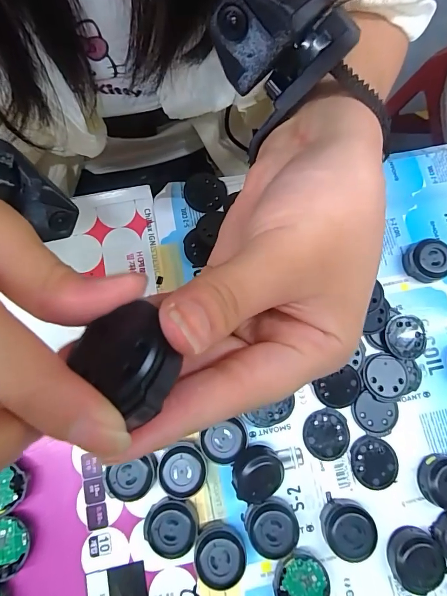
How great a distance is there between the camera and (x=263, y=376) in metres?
0.100

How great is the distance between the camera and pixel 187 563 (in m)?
0.214

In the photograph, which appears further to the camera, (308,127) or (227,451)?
(227,451)

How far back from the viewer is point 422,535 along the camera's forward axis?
8.62 inches

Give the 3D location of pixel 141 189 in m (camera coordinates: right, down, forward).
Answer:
(-0.060, -0.080, 0.255)

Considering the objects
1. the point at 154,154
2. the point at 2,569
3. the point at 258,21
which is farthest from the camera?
the point at 154,154

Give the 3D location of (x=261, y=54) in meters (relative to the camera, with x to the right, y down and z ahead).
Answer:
(0.013, -0.085, 0.122)

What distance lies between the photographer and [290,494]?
8.88 inches

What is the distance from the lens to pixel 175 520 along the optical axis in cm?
20.9

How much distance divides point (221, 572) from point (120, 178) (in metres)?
0.295

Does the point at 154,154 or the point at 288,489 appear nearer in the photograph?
the point at 288,489

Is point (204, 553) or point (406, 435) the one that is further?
point (406, 435)

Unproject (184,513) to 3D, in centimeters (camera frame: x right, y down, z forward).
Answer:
(-2.3, 12.3, 20.9)

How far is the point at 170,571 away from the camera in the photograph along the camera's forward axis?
0.213 metres

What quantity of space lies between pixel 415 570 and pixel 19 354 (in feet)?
0.831

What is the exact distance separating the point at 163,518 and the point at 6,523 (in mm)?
90

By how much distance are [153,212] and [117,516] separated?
19.7 centimetres

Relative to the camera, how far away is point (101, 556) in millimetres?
213

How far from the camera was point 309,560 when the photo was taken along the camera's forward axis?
211 millimetres

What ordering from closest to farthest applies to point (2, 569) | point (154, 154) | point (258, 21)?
point (258, 21)
point (2, 569)
point (154, 154)

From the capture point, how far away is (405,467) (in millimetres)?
231

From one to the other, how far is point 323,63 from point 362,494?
0.763ft

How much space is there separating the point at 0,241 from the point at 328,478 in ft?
0.731
